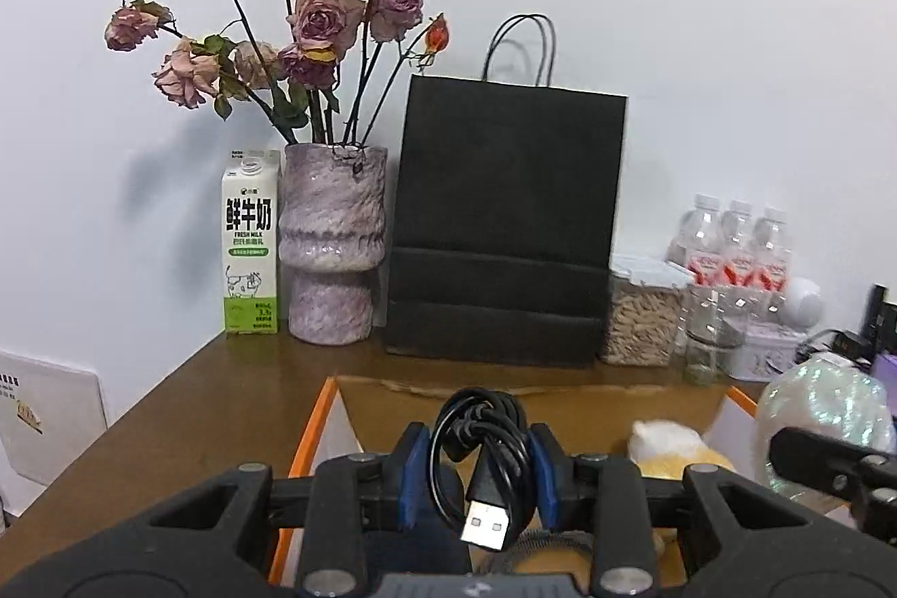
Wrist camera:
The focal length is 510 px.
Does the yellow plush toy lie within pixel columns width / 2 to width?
yes

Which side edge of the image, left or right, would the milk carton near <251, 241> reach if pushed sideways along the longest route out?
right

